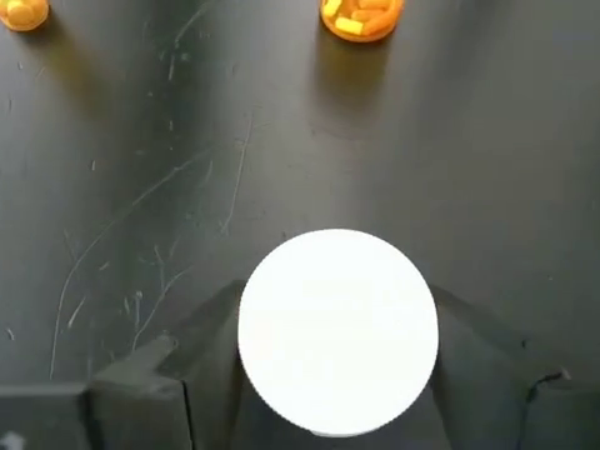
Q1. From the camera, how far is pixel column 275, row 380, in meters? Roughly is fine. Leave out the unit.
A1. 0.09

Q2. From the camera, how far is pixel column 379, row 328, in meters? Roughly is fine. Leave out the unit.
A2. 0.09

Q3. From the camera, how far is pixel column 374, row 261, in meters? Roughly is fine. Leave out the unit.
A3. 0.10

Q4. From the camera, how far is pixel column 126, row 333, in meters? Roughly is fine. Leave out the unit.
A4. 0.16

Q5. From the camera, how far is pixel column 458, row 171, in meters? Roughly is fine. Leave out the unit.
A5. 0.18

